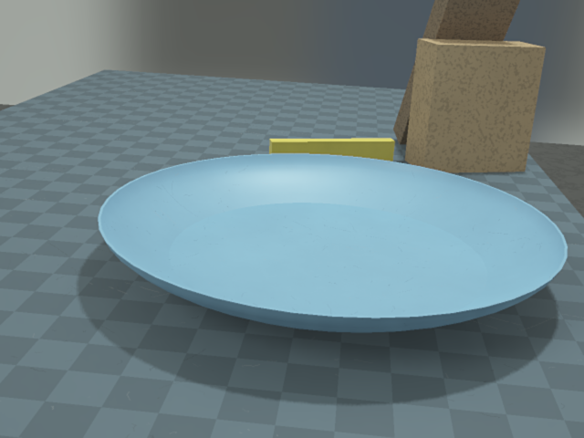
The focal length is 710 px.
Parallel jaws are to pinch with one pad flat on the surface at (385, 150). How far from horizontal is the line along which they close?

0°

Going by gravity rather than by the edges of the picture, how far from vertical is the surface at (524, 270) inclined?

60°

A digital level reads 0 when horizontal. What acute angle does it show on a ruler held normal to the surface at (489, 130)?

0°

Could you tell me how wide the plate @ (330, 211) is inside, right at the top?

0.271 m

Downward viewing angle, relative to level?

20°

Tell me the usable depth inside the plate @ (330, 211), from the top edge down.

0.027 m

